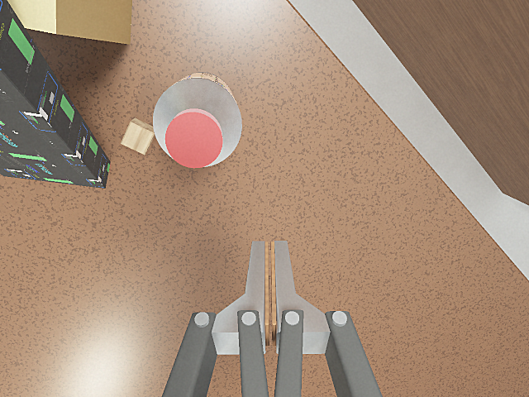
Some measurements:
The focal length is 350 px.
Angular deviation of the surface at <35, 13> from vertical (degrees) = 90
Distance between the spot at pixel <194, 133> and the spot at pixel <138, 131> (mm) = 144
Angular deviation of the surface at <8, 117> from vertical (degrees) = 35
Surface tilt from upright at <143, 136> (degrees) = 90
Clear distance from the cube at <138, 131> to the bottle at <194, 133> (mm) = 20
